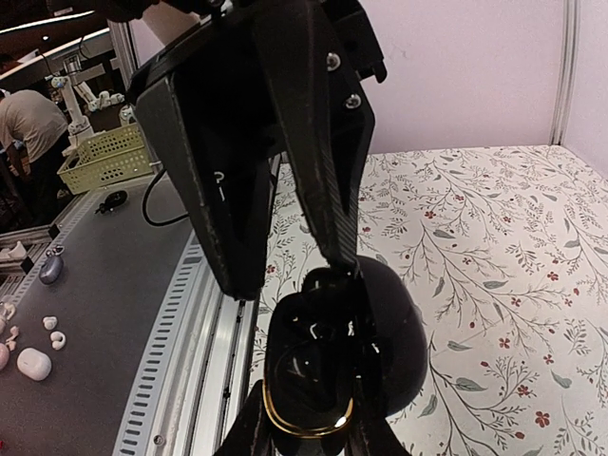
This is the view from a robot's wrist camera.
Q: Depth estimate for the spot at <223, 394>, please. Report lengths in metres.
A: That's 0.28 metres.
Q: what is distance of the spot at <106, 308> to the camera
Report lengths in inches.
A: The spot at <106, 308> sits about 15 inches away.
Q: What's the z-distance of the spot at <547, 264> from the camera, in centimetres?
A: Around 35 centimetres.
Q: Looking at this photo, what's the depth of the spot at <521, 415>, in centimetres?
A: About 21 centimetres from the camera.
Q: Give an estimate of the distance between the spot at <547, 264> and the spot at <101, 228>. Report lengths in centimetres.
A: It's about 77 centimetres.
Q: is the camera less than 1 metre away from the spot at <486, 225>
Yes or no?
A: Yes.
